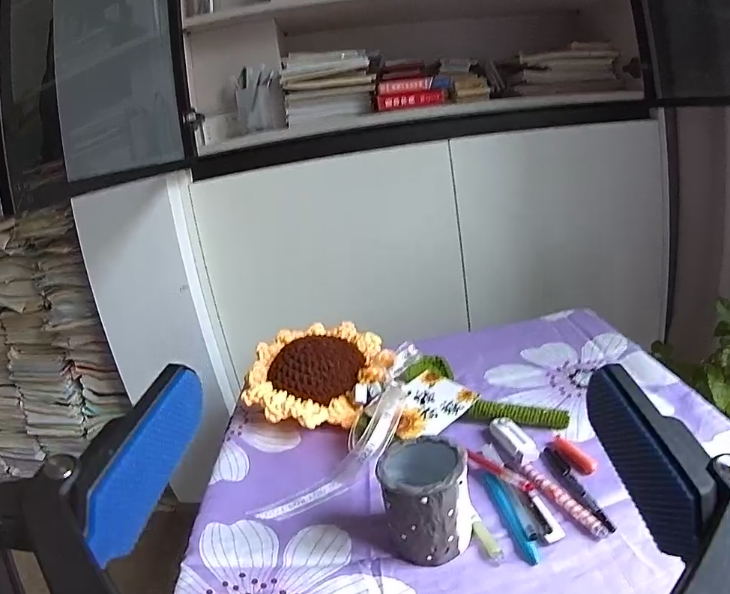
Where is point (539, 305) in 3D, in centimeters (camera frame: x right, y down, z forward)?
(38.0, 2.5, 96.1)

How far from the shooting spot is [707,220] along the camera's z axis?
0.832m

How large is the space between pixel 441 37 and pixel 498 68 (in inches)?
7.05

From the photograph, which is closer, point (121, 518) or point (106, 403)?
point (121, 518)

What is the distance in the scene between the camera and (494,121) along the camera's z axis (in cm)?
84.6

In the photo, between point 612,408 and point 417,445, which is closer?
point 612,408

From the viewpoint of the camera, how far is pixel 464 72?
93.7 centimetres

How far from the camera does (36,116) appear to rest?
1.263 feet

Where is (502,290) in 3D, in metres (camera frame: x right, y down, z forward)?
(0.289, -0.010, 0.943)

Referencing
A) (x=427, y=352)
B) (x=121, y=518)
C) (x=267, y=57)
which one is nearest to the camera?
(x=121, y=518)

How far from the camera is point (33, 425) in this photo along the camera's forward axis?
1.042 metres

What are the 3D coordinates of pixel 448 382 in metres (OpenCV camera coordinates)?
(0.101, 0.106, 0.552)

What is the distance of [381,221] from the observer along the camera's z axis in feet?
2.876

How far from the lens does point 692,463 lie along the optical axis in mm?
67

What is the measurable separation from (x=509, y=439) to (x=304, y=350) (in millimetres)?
277

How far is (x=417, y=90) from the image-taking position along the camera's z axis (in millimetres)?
814

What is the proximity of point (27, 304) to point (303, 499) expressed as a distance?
0.936 m

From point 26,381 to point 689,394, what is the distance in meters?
1.435

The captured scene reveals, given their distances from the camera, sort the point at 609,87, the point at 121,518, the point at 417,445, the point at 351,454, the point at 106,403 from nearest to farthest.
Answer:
the point at 121,518, the point at 417,445, the point at 351,454, the point at 609,87, the point at 106,403

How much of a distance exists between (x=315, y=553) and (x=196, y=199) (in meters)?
0.690

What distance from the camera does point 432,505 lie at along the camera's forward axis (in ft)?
1.021

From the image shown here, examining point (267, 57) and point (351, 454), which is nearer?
point (351, 454)

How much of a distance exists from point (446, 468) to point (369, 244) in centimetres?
60.4
